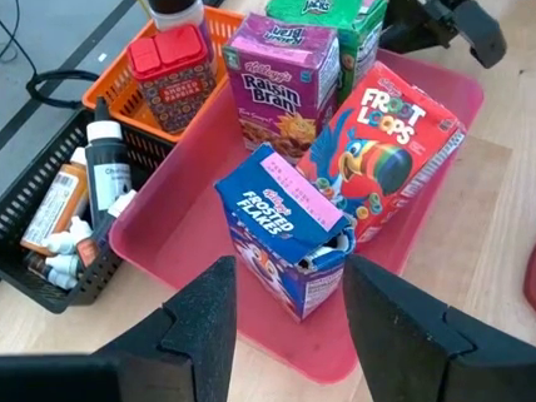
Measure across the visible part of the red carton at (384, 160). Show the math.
True span ≈ 7.7 cm
Edges: (334, 116), (418, 189)
Span in pixels = √((418 − 334)² + (189 − 116)²) = 111 px
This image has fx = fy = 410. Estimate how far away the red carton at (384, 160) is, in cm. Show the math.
Depth = focal length × true span ÷ span in pixels = 410 × 7.7 ÷ 111 = 28.4 cm
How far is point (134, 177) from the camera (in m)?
0.38
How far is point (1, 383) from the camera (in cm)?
3.6
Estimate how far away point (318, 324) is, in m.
0.30
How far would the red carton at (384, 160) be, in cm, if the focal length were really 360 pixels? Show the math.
Depth = focal length × true span ÷ span in pixels = 360 × 7.7 ÷ 111 = 25.0 cm
